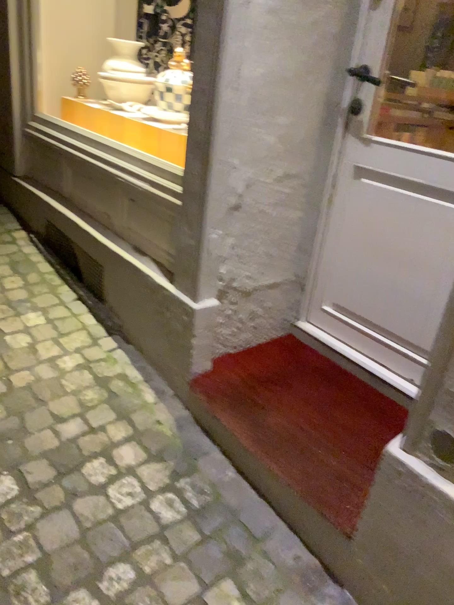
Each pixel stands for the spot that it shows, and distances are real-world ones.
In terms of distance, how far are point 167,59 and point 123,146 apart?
1092mm

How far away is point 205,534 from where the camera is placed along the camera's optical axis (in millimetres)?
1346

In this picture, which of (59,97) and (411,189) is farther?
(59,97)

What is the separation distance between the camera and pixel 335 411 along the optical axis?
163 centimetres

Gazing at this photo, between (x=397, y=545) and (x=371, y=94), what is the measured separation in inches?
52.4

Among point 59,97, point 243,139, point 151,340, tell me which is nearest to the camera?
point 243,139

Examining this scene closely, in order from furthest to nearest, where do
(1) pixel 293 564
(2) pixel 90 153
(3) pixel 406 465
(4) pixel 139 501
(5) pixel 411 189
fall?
(2) pixel 90 153
(5) pixel 411 189
(4) pixel 139 501
(1) pixel 293 564
(3) pixel 406 465

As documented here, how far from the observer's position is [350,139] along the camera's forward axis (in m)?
1.73

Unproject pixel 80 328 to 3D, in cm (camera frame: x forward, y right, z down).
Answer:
(202, -58, 13)

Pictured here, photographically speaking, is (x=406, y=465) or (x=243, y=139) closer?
(x=406, y=465)

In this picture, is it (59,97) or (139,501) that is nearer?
(139,501)

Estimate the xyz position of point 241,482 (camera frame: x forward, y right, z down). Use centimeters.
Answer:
(151, 5, 56)

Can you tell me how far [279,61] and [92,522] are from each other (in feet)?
4.54

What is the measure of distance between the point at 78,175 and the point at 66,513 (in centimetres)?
154

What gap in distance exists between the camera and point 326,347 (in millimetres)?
1929

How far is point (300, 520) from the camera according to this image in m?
1.35

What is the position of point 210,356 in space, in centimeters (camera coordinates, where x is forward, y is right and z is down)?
(180, -6, 22)

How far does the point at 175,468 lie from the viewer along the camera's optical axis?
152cm

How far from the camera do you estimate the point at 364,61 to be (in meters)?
1.63

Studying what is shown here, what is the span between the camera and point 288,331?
203cm

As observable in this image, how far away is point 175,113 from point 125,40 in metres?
1.17

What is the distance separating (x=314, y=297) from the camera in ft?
6.48

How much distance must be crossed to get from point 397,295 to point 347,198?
0.38 m
